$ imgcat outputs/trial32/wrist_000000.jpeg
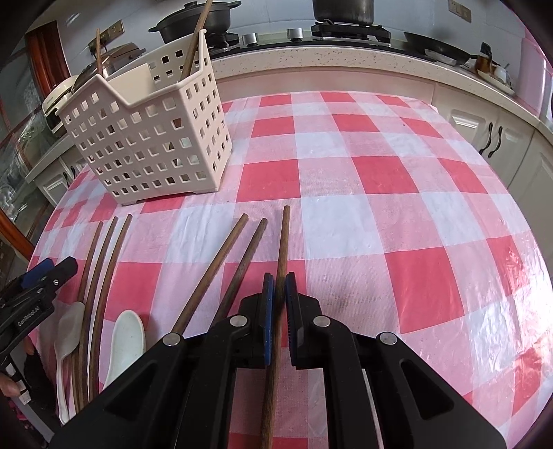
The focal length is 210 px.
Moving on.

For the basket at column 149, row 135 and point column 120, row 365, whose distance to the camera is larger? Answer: The basket at column 149, row 135.
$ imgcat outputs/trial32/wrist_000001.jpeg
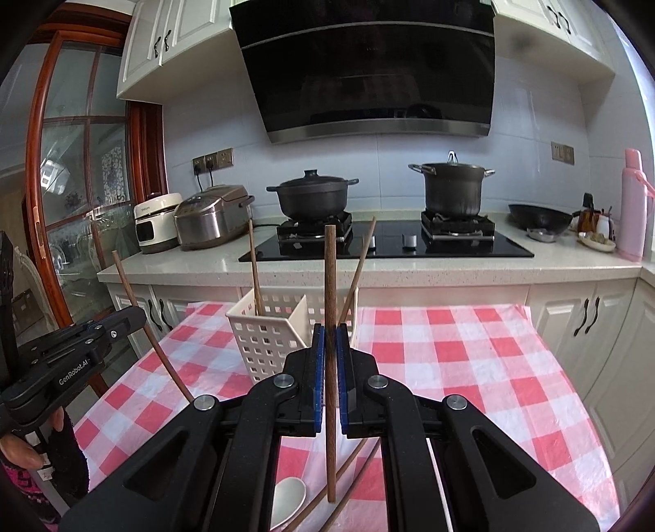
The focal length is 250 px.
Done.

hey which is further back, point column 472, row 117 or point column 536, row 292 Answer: Point column 472, row 117.
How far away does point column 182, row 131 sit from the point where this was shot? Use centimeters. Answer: 107.0 cm.
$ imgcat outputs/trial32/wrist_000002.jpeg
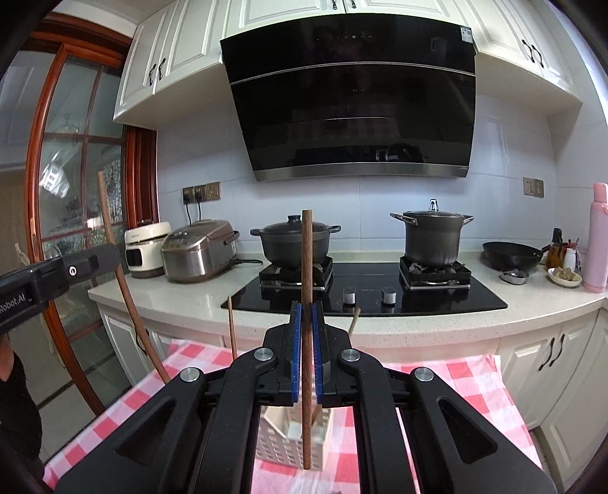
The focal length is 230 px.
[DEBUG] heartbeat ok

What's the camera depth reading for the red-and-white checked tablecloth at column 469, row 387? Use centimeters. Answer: 33.6 cm.
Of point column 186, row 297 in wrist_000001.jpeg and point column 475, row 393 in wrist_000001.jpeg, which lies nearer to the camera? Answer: Point column 475, row 393 in wrist_000001.jpeg.
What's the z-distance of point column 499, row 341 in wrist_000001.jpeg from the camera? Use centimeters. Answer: 38.3 cm.
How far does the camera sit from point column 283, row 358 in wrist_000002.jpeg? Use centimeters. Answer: 7.9 cm.
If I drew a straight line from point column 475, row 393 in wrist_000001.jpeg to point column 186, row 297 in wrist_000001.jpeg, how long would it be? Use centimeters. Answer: 76.4 cm.
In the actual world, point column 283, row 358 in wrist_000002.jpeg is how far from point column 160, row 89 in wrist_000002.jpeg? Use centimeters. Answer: 114.0 cm.
